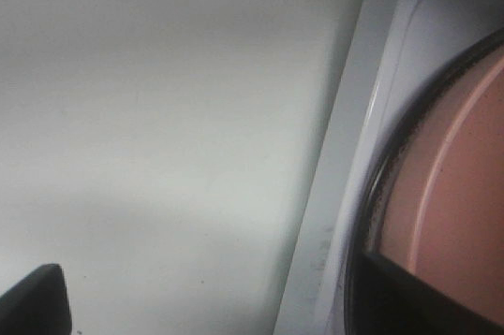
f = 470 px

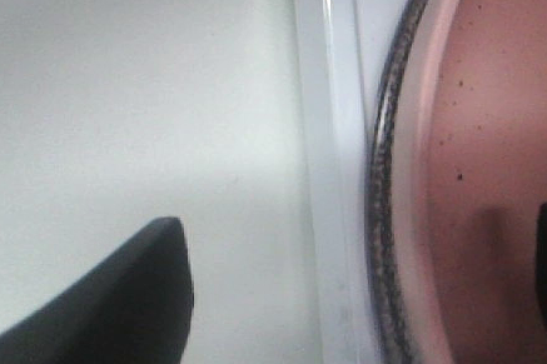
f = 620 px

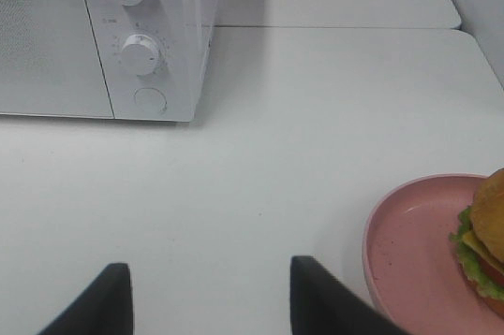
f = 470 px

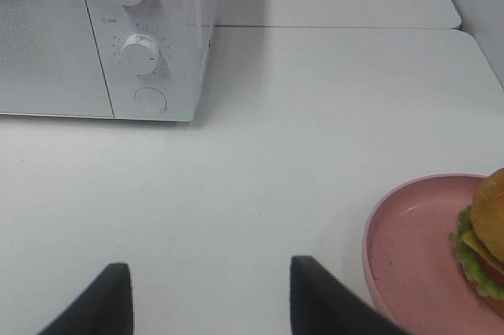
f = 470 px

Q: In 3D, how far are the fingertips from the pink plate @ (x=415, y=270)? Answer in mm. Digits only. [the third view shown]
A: 336
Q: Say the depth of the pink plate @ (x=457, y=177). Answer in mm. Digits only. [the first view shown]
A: 206
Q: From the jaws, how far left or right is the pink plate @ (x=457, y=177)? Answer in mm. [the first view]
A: right by 112
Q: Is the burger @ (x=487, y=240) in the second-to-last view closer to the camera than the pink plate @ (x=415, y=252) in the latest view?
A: Yep.
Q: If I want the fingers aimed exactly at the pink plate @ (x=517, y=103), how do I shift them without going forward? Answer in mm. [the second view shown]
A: right by 44, up by 10
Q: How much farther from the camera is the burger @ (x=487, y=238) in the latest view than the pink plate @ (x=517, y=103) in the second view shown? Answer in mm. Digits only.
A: 186
